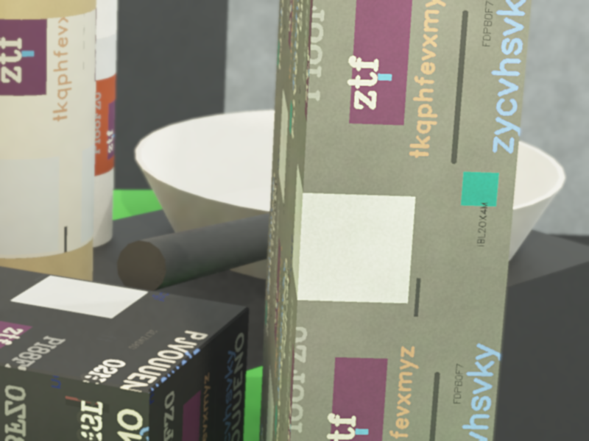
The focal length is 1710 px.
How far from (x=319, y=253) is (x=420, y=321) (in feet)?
0.12

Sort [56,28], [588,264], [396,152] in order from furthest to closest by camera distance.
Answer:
1. [588,264]
2. [56,28]
3. [396,152]

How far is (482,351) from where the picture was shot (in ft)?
1.57

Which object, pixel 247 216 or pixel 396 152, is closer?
pixel 396 152

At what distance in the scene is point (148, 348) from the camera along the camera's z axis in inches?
23.91

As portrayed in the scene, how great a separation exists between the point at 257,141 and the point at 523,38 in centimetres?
60.5

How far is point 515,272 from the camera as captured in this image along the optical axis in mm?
922

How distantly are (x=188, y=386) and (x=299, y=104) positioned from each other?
149mm

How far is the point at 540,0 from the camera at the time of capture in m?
4.08

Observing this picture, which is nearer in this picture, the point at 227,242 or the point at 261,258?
the point at 227,242

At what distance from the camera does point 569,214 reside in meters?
4.24

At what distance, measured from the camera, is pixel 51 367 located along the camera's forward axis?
586mm

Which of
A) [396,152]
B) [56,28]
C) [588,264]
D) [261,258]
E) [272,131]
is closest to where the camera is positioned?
[396,152]

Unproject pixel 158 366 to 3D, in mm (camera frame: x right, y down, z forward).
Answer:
(-47, 51, 592)

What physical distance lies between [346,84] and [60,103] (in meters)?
0.33

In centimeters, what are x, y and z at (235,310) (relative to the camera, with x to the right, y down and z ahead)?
(-2.2, 3.4, 65.0)

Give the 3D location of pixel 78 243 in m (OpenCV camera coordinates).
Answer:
(-0.101, 0.011, 0.795)

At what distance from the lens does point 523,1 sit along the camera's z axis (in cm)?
45.1

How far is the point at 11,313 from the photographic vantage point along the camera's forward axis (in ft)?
2.08

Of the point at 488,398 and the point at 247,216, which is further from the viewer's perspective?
the point at 247,216

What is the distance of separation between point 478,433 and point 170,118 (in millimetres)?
2297

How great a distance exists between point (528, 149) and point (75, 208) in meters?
0.32

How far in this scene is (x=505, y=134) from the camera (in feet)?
1.51
